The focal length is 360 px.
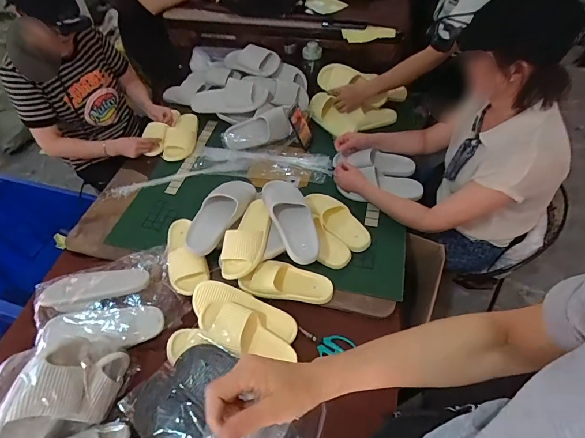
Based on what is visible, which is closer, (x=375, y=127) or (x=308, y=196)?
(x=308, y=196)

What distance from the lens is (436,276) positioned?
48.02 inches

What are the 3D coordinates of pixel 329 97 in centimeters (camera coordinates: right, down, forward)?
(14.5, -47.3, 141.9)

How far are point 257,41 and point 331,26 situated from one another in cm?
31.1

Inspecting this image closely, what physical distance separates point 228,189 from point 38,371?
0.64m

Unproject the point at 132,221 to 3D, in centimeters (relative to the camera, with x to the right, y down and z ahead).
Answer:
(-52.4, 0.9, 119.5)

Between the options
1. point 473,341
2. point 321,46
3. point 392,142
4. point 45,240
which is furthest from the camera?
point 45,240

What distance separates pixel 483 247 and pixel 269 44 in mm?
1105

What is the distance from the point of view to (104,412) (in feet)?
2.59

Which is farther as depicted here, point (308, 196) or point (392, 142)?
point (392, 142)

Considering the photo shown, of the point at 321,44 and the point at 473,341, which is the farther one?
the point at 321,44

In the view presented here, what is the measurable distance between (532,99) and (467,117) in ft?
0.70

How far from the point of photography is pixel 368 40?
4.671 ft

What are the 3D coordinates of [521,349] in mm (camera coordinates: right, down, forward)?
(233, 133, 370)

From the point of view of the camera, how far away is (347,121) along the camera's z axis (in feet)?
4.87

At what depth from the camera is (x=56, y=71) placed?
4.252ft

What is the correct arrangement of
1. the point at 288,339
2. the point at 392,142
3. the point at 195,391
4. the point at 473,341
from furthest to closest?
the point at 392,142 > the point at 288,339 > the point at 195,391 > the point at 473,341

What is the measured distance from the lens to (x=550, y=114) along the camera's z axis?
0.87 metres

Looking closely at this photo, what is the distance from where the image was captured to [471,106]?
3.567 ft

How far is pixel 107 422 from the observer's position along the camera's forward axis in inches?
31.95

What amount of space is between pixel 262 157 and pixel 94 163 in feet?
2.18

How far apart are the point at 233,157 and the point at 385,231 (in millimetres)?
595

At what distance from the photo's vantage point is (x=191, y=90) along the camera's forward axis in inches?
57.57
